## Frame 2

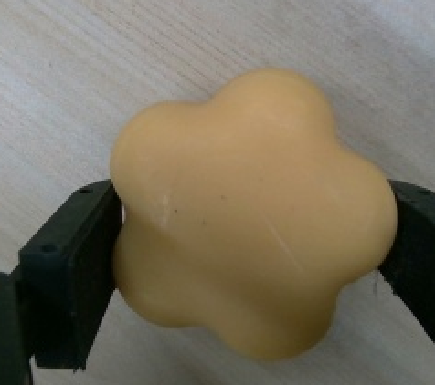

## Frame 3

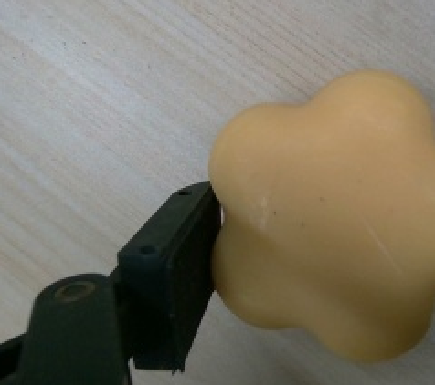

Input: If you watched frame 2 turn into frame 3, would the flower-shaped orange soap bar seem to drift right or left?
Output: Right.
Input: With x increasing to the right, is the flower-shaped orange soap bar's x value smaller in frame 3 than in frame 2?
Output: No.
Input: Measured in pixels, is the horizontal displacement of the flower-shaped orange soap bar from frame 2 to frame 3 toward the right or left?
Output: Right.
